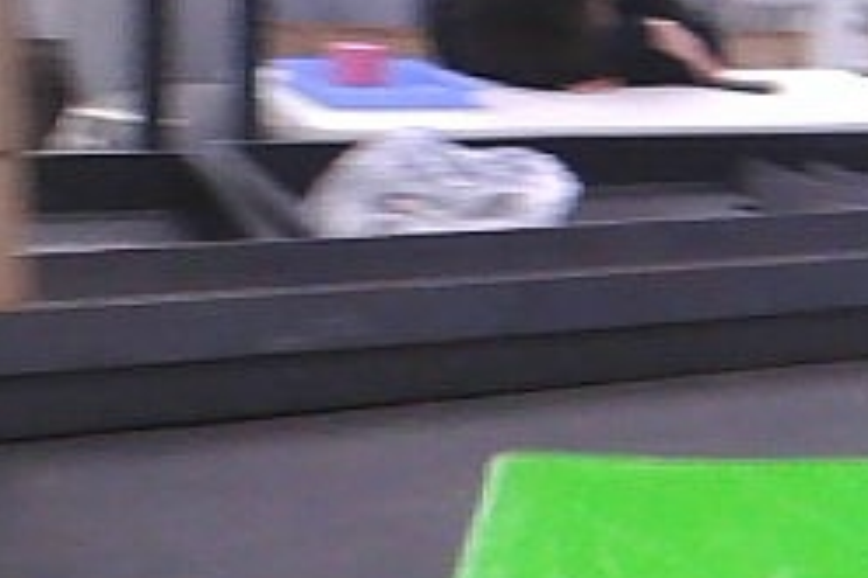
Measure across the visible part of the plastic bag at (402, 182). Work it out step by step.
Physical size ≈ 26.6 cm
Edges: (311, 187), (573, 173)
Size in pixels = √((573 - 311)² + (187 - 173)²) = 262 px
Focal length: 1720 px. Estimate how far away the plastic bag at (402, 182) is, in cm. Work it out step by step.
Distance = focal length × physical size / size in pixels = 1720 × 26.6 / 262 = 174.6 cm
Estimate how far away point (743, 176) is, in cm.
209.7
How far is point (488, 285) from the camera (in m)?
0.994
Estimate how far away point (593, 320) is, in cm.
103.1
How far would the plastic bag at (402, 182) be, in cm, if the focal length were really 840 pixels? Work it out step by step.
Distance = focal length × physical size / size in pixels = 840 × 26.6 / 262 = 85.3 cm
